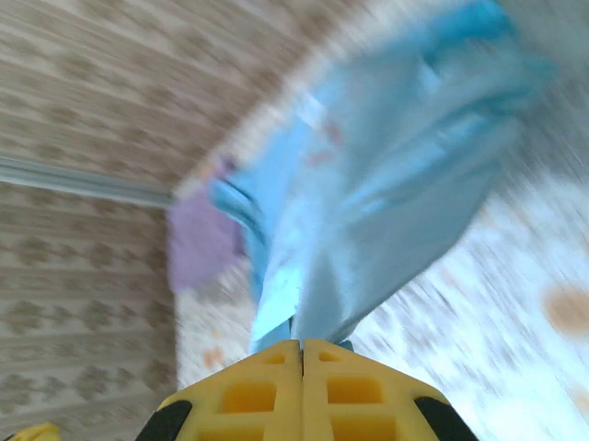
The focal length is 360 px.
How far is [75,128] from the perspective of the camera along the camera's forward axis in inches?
28.51

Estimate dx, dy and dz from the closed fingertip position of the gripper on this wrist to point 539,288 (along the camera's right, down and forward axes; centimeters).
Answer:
(20.5, 2.3, 20.9)

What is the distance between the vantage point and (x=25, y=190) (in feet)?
2.650

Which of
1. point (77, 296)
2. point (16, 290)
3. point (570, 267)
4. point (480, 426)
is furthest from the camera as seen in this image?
point (77, 296)

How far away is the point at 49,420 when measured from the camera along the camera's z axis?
694mm

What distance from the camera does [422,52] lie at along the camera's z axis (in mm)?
409

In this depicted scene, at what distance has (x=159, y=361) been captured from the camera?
861 millimetres

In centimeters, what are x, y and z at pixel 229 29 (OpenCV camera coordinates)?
(-10.6, -30.0, 56.1)

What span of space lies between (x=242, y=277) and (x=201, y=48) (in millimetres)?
396

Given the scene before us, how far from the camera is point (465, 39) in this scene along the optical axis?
0.385 m

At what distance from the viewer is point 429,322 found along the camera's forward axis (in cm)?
37.3

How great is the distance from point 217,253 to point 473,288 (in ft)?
1.569

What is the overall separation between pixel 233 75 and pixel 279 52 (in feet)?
0.313

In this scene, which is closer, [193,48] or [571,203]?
[571,203]

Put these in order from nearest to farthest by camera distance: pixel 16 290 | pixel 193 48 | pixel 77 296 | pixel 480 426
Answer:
pixel 480 426, pixel 193 48, pixel 16 290, pixel 77 296

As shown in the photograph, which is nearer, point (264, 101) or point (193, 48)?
point (193, 48)

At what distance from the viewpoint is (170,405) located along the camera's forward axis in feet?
0.202

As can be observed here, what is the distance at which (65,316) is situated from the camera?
2.533 ft

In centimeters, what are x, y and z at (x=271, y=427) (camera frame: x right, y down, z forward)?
(-0.4, 3.3, 5.7)

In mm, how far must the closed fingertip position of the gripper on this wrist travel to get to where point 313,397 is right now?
30

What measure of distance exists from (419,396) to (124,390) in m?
0.905

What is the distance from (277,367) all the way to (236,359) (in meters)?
0.609

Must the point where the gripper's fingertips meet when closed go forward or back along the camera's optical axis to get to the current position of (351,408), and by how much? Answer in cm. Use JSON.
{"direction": "back", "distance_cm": 3.3}

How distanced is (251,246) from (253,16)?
36.6 centimetres

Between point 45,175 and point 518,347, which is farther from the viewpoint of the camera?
point 45,175

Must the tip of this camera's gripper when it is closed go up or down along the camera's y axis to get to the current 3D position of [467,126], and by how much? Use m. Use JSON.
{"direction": "up", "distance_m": 0.123}

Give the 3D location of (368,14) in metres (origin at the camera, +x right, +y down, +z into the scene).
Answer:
(0.101, -0.291, 0.502)
